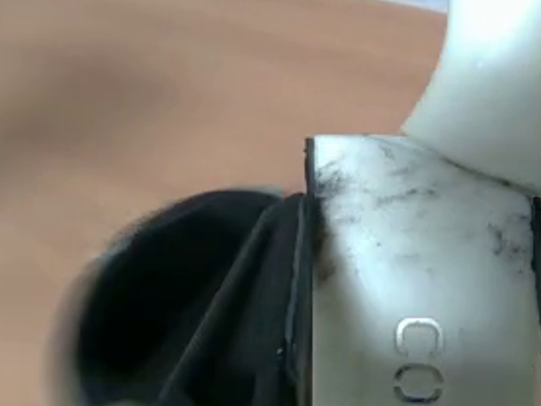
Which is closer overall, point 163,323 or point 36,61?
point 163,323

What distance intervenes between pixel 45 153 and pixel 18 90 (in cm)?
14.8

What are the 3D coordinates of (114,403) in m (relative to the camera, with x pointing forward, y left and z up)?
(0.298, 0.069, -0.091)

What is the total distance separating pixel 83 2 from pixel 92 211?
0.397 metres

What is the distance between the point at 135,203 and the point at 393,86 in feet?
0.956

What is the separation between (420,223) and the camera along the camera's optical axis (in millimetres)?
131

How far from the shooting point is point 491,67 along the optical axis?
0.435 feet

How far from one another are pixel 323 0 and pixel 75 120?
0.331 m

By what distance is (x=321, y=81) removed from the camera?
2.388 ft

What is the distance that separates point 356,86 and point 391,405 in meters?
0.597

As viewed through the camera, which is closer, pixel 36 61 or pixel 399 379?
pixel 399 379

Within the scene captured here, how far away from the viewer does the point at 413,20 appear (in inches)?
28.41

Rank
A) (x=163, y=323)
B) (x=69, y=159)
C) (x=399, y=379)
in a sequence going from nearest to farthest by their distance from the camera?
1. (x=399, y=379)
2. (x=163, y=323)
3. (x=69, y=159)

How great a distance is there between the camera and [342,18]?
0.773m

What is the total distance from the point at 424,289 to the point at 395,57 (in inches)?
23.87

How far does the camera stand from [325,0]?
798 mm

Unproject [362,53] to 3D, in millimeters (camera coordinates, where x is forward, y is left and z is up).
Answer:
(724, -106, 169)

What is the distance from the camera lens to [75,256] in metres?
0.653

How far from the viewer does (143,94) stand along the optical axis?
0.801 m

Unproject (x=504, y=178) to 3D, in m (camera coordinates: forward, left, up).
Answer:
(0.130, -0.050, 0.005)

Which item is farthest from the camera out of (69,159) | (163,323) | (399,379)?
(69,159)

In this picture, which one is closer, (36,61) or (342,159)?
(342,159)

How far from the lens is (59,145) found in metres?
0.782
